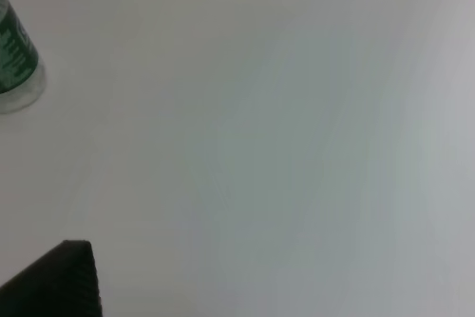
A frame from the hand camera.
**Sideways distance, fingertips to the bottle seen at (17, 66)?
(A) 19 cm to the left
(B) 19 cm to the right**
A

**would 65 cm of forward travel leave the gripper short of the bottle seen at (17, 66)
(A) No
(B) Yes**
A

